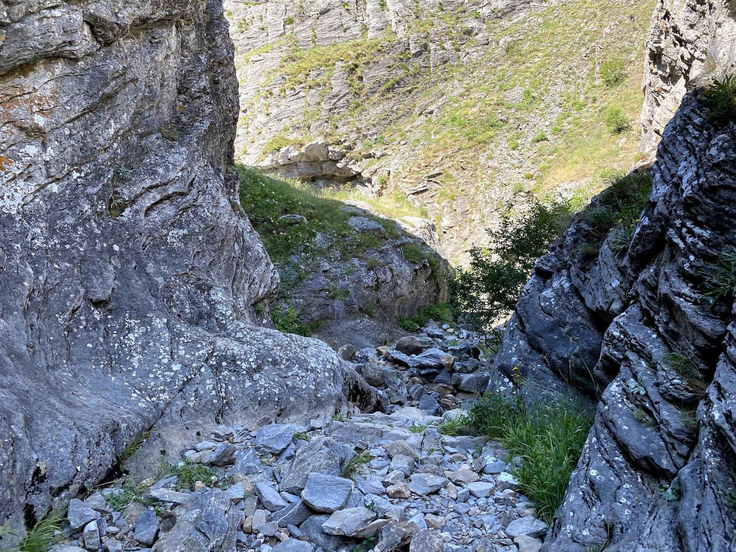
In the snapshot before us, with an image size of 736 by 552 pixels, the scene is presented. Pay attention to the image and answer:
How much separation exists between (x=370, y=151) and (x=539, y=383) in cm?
2333

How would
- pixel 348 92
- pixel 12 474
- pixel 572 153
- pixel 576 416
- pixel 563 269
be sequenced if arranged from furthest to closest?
1. pixel 348 92
2. pixel 572 153
3. pixel 563 269
4. pixel 576 416
5. pixel 12 474

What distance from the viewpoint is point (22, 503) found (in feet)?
12.6

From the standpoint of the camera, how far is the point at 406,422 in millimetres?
6715

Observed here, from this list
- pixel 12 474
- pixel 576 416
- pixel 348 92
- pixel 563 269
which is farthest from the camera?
pixel 348 92

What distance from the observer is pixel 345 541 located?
12.9 feet

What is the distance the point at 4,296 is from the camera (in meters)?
5.04

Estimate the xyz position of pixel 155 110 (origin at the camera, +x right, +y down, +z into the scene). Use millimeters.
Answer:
(-3332, -2596, 8227)

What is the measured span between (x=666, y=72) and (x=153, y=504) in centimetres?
1430

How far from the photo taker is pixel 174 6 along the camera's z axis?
855cm

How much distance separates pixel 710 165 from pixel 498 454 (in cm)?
343

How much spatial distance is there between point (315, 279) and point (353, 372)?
23.1 feet

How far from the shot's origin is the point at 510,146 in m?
26.6

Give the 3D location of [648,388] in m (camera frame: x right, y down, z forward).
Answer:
(2.29, 0.92, 4.27)

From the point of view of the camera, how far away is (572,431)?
5125 mm

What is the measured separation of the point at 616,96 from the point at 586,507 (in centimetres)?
2650

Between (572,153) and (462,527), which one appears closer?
(462,527)

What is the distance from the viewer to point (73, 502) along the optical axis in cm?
402

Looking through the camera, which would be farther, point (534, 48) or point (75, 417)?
point (534, 48)

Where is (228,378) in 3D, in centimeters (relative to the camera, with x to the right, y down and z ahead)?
(-167, 123, 629)

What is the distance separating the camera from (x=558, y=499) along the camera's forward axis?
4.33 metres

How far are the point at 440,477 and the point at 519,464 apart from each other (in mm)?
841

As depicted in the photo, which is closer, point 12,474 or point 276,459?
point 12,474
